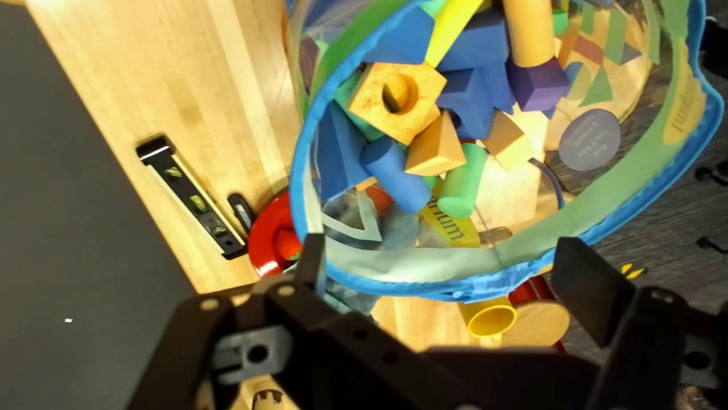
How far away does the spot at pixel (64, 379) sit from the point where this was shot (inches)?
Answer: The depth is 90.0 inches.
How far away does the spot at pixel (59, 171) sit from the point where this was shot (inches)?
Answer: The depth is 61.2 inches.
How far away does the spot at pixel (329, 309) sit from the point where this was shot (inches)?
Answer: The depth is 4.0 inches.
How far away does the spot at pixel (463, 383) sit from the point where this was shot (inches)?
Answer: The depth is 2.9 inches.
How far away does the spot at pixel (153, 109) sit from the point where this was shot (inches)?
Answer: The depth is 20.1 inches.
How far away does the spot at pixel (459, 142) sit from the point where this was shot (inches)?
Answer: The depth is 17.1 inches.
